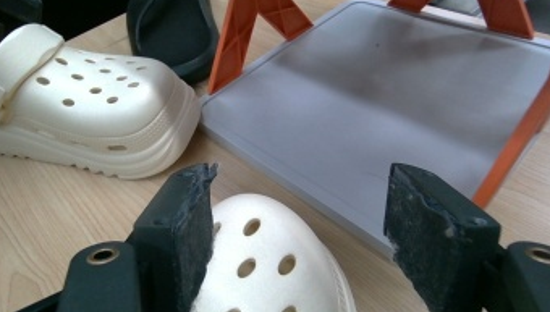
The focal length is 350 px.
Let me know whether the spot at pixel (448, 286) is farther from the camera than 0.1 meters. No
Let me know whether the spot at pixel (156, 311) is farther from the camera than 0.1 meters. No
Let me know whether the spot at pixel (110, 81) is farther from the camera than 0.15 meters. Yes
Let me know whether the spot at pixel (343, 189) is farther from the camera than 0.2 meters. Yes
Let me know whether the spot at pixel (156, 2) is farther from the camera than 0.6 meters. No
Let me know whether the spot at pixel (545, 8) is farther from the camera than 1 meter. Yes
